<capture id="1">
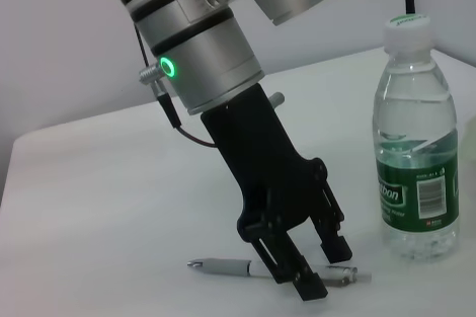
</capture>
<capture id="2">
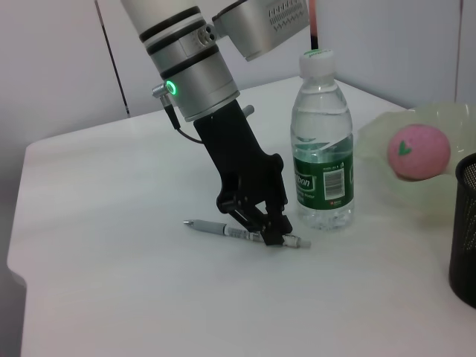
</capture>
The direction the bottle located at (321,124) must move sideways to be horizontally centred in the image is left.
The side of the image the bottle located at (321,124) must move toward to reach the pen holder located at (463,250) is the right.
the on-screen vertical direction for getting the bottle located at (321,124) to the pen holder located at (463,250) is down
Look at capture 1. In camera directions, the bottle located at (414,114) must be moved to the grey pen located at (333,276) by 0.054 m left, 0.116 m down and 0.044 m forward.
